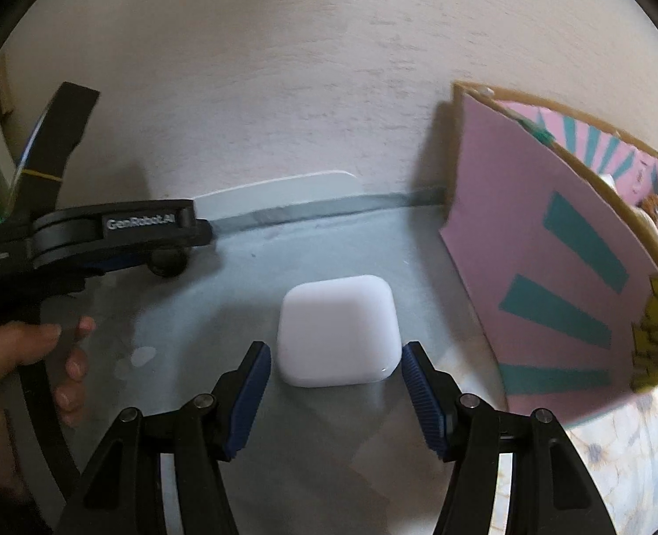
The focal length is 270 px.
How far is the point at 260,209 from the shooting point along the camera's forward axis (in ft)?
0.680

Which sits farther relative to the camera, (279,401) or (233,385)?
(279,401)

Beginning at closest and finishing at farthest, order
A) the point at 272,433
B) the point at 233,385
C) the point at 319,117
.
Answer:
the point at 233,385 < the point at 272,433 < the point at 319,117

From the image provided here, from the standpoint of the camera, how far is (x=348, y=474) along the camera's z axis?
0.100 metres

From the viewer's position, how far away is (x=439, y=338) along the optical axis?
14.2cm

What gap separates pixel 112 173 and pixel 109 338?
14.1 cm

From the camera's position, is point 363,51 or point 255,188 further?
point 255,188

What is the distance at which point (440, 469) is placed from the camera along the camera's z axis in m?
0.095

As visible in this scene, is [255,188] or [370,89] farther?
[255,188]

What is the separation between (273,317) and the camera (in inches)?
6.51

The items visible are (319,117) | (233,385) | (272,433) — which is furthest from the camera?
(319,117)

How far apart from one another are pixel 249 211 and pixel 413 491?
21.7cm

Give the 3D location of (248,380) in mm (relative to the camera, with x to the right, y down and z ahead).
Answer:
(-30, 41, 90)

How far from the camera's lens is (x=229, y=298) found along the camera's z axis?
0.179 meters

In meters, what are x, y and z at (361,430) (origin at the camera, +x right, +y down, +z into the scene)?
(0.016, 0.080, 0.115)

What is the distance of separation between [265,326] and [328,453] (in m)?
0.086

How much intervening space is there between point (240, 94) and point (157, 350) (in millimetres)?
181

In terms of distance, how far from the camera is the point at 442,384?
0.276 ft

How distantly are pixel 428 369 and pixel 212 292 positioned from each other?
15.4 cm

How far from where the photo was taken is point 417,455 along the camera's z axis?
0.102 metres

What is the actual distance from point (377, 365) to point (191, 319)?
132 mm

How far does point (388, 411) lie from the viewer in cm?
12.0

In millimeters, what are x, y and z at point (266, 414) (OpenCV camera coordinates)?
(-33, 78, 125)
